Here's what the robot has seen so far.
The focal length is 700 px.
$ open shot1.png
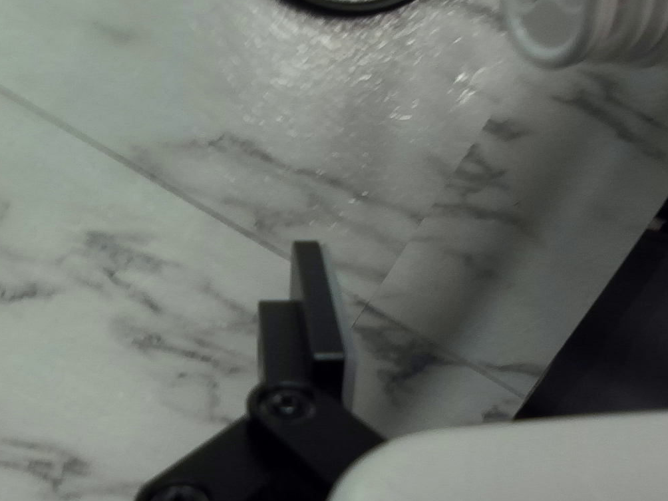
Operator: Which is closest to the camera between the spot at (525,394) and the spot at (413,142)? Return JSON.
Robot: {"answer": "spot at (413,142)"}
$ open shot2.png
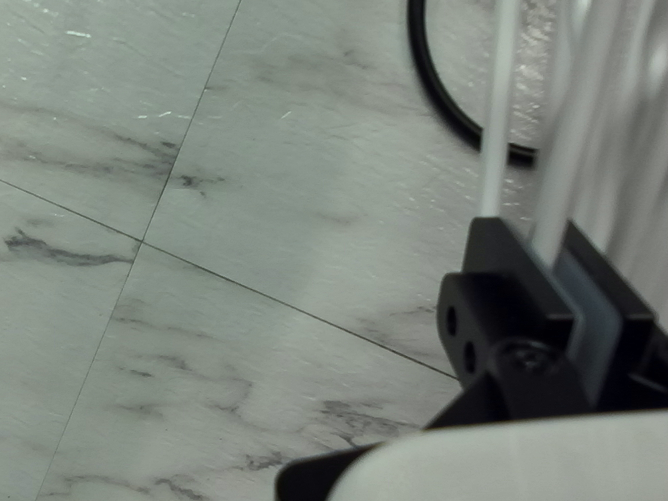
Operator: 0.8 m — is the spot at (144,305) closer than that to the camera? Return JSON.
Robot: {"answer": true}
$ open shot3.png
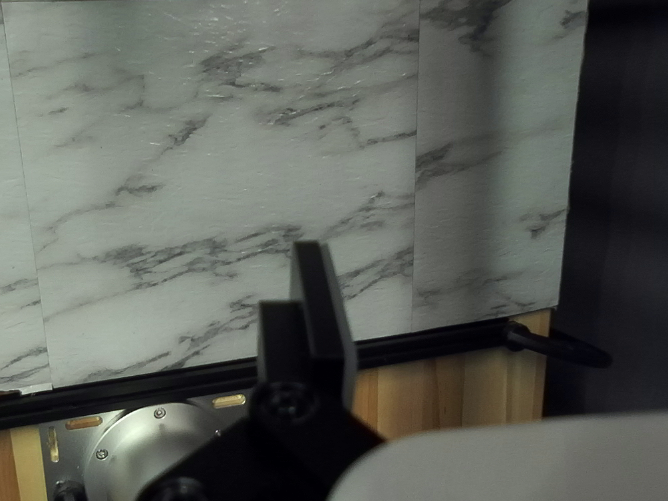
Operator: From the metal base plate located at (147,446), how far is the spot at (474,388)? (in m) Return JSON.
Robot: {"answer_m": 0.326}
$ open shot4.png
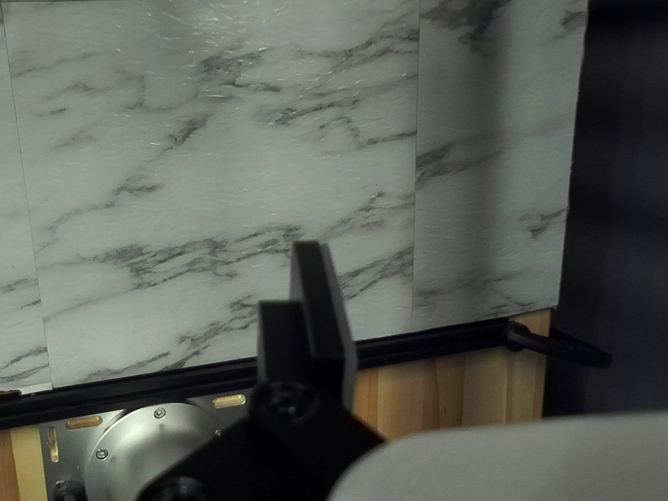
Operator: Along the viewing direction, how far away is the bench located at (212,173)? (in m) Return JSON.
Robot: {"answer_m": 0.535}
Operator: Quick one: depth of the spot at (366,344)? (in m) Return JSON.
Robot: {"answer_m": 0.628}
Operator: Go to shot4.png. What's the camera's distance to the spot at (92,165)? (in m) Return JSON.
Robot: {"answer_m": 0.494}
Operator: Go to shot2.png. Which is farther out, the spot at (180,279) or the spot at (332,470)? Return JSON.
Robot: {"answer": "spot at (180,279)"}
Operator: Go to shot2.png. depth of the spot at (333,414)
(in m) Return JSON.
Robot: {"answer_m": 0.411}
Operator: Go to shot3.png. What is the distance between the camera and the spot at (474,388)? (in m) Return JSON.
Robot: {"answer_m": 0.691}
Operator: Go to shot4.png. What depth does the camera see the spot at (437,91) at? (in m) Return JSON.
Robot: {"answer_m": 0.602}
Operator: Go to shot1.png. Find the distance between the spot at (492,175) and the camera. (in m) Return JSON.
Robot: {"answer_m": 0.479}
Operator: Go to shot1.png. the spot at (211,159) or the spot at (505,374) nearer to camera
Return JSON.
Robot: {"answer": "spot at (211,159)"}
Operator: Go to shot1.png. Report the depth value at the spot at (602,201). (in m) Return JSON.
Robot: {"answer_m": 0.521}
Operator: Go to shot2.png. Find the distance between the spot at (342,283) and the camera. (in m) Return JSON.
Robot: {"answer_m": 0.395}
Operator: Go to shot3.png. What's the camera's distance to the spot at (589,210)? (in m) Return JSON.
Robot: {"answer_m": 0.820}
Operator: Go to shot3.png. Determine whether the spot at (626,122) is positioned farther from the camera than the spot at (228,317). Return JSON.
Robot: {"answer": true}
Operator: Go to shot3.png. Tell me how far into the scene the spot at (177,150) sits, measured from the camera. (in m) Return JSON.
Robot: {"answer_m": 0.519}
